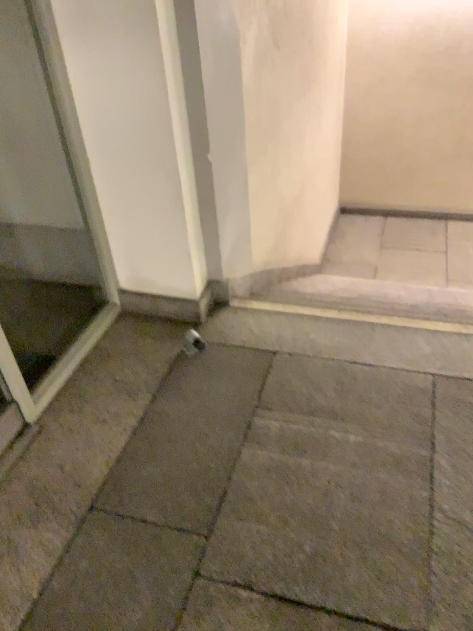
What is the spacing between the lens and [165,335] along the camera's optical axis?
216cm

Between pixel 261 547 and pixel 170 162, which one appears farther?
pixel 170 162

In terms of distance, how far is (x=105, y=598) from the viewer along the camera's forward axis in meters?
1.30

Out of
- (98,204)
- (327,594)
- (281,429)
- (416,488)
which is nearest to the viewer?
(327,594)

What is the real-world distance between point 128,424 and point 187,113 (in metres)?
1.06

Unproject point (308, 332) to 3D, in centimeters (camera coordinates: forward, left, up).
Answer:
(208, -29, -9)

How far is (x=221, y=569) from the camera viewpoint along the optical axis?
134 cm

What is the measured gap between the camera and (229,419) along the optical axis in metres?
1.76

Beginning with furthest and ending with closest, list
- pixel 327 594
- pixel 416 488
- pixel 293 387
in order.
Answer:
pixel 293 387 → pixel 416 488 → pixel 327 594

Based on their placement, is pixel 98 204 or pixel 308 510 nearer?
pixel 308 510

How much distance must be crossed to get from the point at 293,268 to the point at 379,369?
201 centimetres

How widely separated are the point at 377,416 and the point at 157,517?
0.75 meters

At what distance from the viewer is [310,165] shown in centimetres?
424

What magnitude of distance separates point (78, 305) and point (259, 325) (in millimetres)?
839

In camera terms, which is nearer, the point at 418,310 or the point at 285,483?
the point at 285,483

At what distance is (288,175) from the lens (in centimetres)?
350

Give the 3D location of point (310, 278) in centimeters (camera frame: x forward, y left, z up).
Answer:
(356, -51, 20)

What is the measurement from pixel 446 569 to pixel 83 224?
170 cm

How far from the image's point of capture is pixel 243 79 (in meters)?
2.30

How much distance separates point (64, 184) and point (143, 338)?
0.70 m

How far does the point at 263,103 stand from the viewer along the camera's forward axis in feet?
9.30

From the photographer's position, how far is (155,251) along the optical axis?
2039 mm

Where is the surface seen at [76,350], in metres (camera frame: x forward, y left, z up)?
(2.08, 0.63, -0.16)
